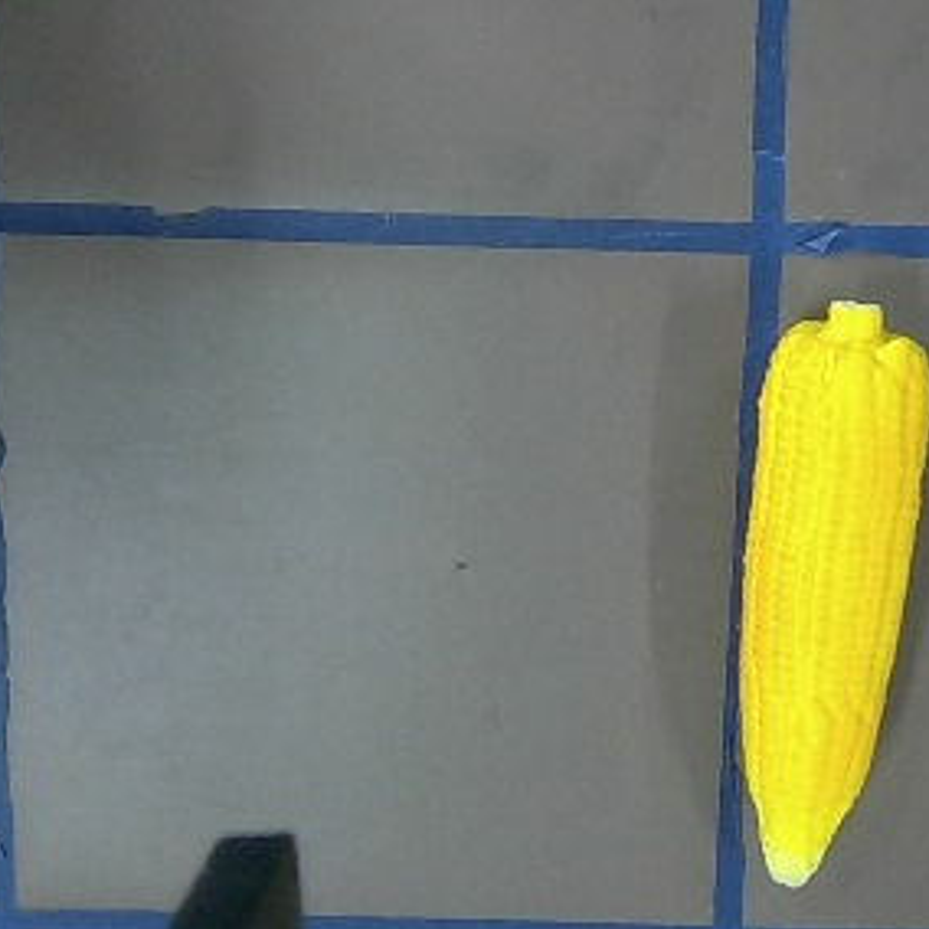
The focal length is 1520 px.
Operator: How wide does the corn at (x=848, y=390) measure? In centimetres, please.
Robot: 5
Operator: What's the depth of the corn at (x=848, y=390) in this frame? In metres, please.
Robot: 0.43
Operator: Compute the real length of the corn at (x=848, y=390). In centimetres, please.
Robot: 18
